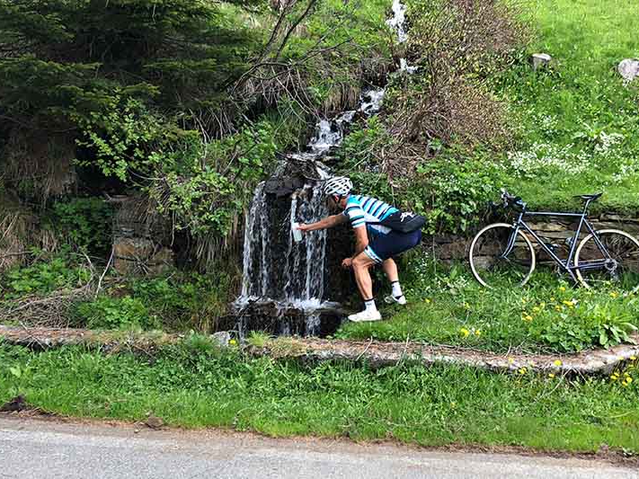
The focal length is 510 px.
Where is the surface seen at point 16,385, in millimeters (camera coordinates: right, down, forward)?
(-2735, 1316, 4691)

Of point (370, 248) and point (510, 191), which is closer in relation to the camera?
point (370, 248)

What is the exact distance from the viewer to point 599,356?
464 centimetres

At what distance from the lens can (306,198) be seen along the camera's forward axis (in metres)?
7.80

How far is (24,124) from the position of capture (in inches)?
311

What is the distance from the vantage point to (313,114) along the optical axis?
9.42m

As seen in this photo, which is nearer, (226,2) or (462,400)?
(462,400)

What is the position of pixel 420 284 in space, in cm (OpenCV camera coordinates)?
(134, 60, 679)

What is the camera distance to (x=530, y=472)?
350 cm

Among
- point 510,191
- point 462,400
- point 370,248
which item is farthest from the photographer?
point 510,191

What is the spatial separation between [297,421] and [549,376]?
7.32 feet

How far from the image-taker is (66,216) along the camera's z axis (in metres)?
8.10

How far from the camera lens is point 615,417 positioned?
4.05m

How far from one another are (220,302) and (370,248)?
2.60 m

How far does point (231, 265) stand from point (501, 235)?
3954 millimetres

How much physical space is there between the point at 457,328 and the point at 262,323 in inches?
120

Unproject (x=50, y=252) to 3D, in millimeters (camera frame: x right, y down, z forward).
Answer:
(-4032, 202, 7783)

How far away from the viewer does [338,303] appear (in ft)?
24.7

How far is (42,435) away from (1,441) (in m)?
0.27

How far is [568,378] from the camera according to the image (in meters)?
4.47

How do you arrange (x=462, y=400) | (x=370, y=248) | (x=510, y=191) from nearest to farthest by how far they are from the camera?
(x=462, y=400) → (x=370, y=248) → (x=510, y=191)

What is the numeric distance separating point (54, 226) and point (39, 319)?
194 centimetres

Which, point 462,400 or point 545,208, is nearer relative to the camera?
point 462,400
